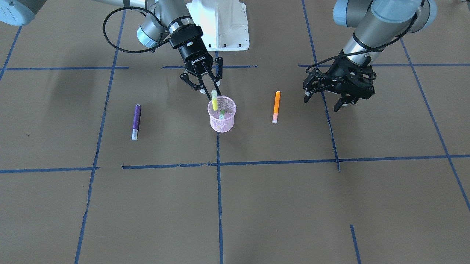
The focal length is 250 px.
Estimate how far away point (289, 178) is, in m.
0.82
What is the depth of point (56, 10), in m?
1.08
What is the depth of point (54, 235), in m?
0.73
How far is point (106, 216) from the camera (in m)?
0.75
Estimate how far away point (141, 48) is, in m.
1.02
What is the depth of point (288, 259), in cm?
72.7
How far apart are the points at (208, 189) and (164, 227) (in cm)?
16.9
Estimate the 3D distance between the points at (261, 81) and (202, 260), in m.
0.64
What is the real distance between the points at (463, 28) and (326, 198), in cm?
105.3
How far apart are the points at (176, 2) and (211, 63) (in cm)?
18.7
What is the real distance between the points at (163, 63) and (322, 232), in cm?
82.1
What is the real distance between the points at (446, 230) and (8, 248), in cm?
128.5
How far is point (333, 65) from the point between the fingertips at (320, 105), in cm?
13.7
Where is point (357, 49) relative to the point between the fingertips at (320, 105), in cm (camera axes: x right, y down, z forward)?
2.3, -10.0, -17.7
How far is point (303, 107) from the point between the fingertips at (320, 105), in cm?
20.6
